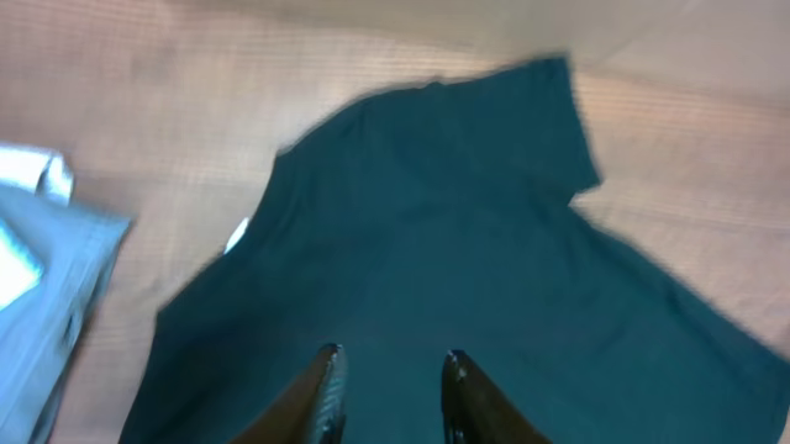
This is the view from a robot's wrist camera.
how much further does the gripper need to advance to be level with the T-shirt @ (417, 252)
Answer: 26.6 cm
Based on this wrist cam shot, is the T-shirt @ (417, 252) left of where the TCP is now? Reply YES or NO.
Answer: NO
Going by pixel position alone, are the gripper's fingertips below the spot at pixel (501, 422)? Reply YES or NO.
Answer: NO
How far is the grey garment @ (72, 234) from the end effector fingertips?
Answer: 29.5 cm
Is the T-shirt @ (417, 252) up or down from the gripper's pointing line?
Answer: down
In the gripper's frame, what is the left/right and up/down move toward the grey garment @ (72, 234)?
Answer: 22.9 cm left and 5.9 cm down
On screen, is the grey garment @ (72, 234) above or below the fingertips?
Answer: above
